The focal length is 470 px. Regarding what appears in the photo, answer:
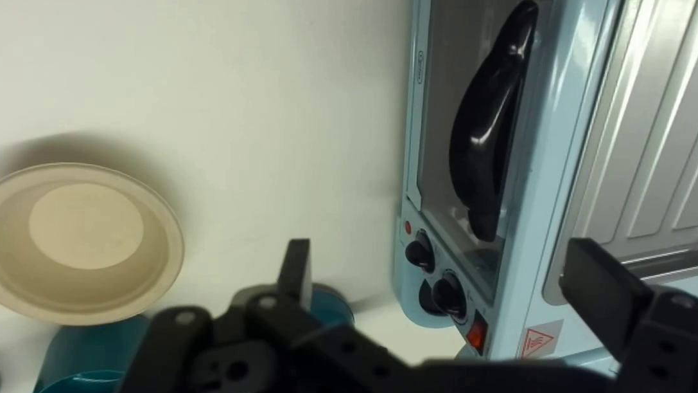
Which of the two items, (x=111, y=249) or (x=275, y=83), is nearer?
(x=275, y=83)

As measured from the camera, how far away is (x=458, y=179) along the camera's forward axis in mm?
260

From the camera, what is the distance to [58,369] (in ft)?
1.261

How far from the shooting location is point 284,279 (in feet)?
0.420

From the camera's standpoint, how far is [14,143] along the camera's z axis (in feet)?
1.146

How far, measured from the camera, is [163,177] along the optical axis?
39.7 cm

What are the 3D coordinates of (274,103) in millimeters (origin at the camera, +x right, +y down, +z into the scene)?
(-62, -77, 393)

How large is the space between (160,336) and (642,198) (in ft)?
0.917

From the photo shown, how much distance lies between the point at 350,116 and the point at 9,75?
0.257m

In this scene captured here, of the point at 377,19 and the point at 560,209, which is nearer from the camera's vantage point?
the point at 560,209

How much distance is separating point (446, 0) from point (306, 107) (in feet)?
0.460

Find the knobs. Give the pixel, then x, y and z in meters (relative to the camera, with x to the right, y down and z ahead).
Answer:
[447, 295], at (0.078, 0.078, 0.373)

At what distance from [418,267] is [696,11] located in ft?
0.884

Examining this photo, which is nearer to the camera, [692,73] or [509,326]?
[692,73]

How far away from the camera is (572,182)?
9.95 inches

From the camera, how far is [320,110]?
0.408 m

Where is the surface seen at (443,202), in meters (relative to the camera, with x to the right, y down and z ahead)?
(0.082, 0.006, 0.409)

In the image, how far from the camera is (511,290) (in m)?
0.284
